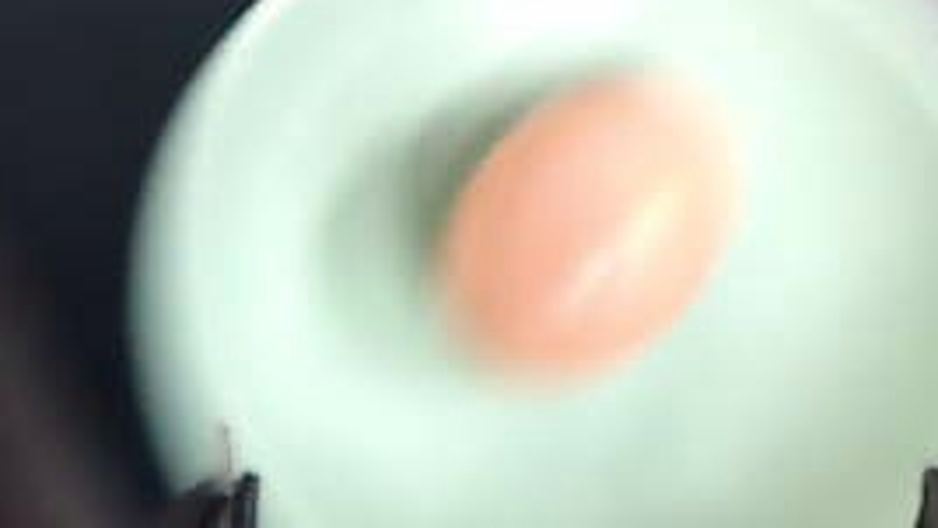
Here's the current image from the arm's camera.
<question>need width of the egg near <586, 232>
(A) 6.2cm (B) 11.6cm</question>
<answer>(A)</answer>
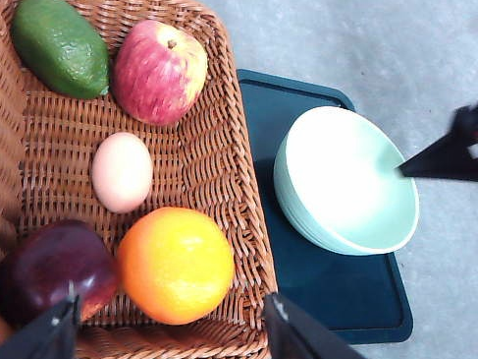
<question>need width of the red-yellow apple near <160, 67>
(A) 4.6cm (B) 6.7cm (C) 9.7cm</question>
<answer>(B)</answer>
